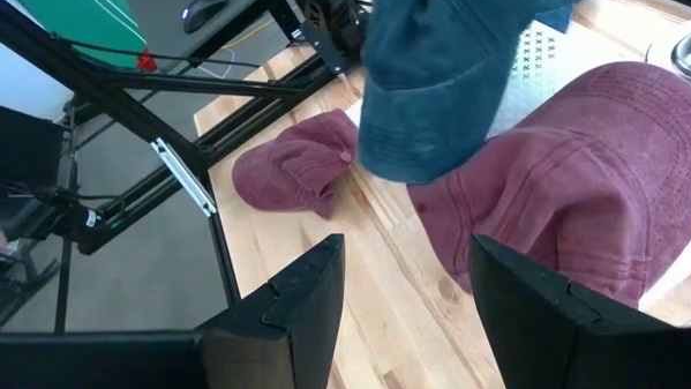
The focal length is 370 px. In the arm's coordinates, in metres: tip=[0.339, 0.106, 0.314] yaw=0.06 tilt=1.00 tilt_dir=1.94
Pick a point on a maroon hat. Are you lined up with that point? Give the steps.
Maroon hat: at (585, 188)
Where the gripper would land if it went straight down: (532, 367)
Error right in the picture ~ 0.068 m
Error up in the picture ~ 0.074 m
Picture right, in the arm's axes = (cos(yaw), sin(yaw)) = (cos(0.06), sin(0.06)) = (0.998, 0.060)
Picture up, in the arm's axes = (-sin(yaw), cos(yaw)) = (-0.060, 0.998)
Move = error right * picture right + error up * picture up = 0.068 * (0.998, 0.060) + 0.074 * (-0.060, 0.998) = (0.063, 0.078) m
Target = tip + move = (0.339, 0.106) + (0.063, 0.078) = (0.402, 0.184) m
Distance to move = sqrt(0.063**2 + 0.078**2) = 0.100 m
Lined up (within 0.02 m)? 0.100 >= 0.02, so no
